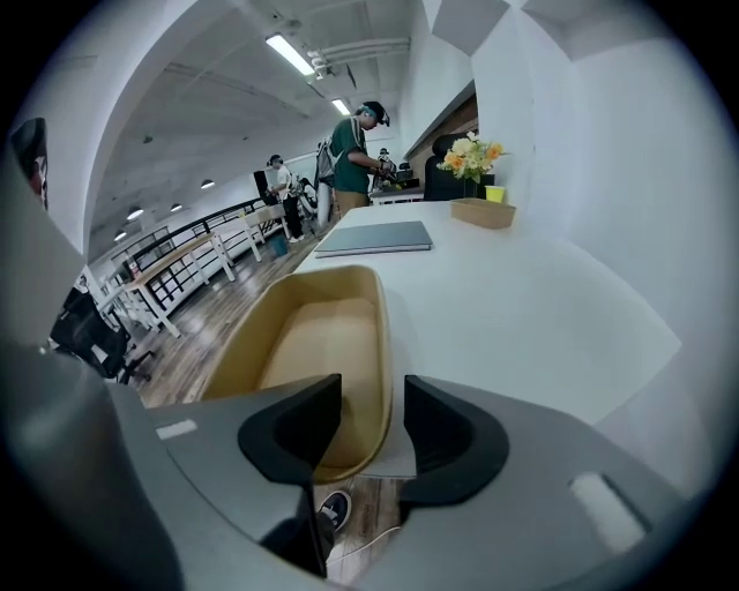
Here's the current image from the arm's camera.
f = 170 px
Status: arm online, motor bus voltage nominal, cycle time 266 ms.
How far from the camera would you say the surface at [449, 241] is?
0.313 metres
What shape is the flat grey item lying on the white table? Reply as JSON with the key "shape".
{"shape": "rectangular"}
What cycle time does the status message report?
The reported cycle time is 266 ms.
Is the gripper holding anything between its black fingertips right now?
No, the black fingertips are apart with nothing held between them.
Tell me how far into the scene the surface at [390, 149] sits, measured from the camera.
4.031 metres
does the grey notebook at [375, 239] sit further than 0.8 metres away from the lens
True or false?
false
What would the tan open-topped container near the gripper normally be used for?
Holding or storing small items
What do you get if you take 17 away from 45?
28
